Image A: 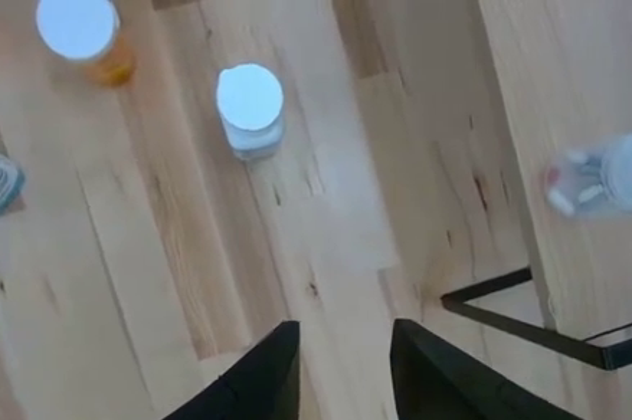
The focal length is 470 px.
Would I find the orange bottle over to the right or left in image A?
left

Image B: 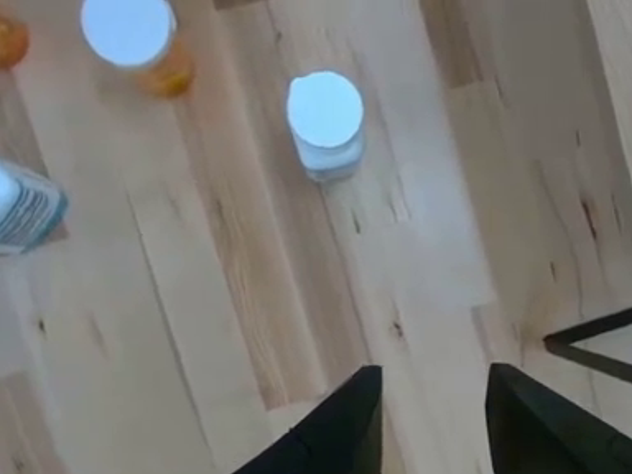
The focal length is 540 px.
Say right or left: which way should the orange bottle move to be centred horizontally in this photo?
right

